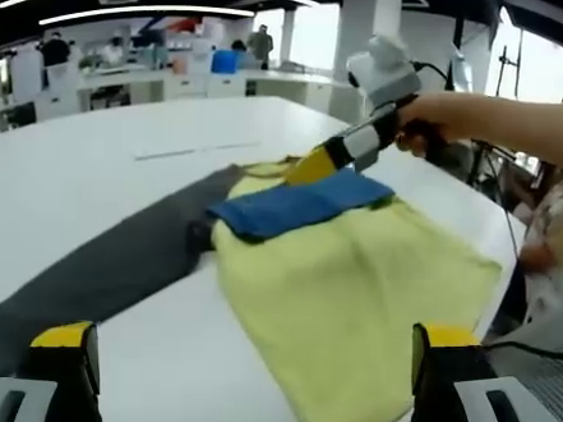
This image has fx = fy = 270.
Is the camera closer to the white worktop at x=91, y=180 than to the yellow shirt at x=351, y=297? no
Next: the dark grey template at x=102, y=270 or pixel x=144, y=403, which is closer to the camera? pixel x=144, y=403
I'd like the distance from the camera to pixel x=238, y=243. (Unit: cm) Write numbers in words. thirty centimetres
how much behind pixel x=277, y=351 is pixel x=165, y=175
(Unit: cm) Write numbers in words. twenty-two centimetres
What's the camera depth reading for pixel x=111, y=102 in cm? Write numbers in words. three hundred eighty-six centimetres
